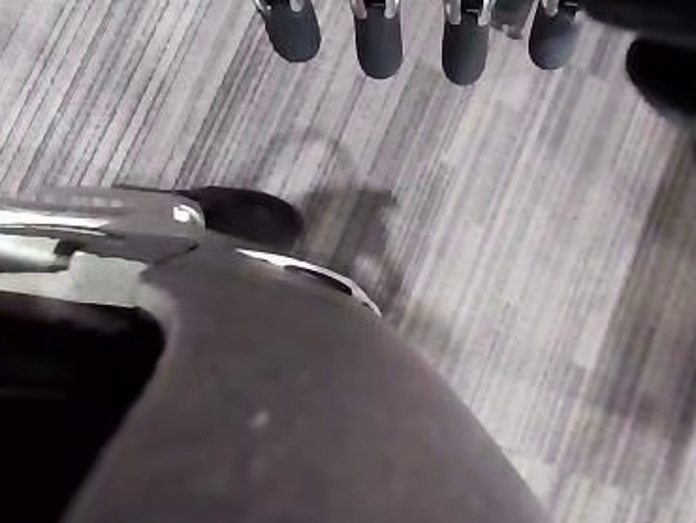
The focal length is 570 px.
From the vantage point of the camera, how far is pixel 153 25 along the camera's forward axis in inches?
23.27

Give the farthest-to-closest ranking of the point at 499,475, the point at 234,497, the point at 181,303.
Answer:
the point at 181,303 → the point at 499,475 → the point at 234,497

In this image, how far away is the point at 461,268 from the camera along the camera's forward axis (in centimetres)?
64.5

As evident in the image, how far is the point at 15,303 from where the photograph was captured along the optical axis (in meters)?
0.14

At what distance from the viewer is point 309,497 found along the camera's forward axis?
0.09 metres

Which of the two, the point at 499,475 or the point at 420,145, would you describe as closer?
the point at 499,475

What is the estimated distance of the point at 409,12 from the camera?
0.62 meters

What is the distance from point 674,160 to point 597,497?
43.2 cm

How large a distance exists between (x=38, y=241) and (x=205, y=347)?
0.10 metres

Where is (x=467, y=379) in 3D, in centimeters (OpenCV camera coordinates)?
(13.8, 13.5, 65.3)

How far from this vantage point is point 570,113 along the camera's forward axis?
655 mm

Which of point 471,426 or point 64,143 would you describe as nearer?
point 471,426

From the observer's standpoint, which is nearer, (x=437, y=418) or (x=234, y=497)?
(x=234, y=497)

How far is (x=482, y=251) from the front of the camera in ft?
2.12

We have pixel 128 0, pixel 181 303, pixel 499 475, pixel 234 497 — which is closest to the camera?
pixel 234 497

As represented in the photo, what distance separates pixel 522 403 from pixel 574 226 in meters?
0.22

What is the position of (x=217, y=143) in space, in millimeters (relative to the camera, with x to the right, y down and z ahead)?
(-131, -121, 605)

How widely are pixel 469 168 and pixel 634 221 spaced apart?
9.10 inches

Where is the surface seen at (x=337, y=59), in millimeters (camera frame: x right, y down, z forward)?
(-11, -220, 614)

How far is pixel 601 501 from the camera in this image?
683 mm

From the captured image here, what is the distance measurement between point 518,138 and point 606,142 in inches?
4.80

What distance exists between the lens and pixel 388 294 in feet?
2.09

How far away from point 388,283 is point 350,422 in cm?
53.3
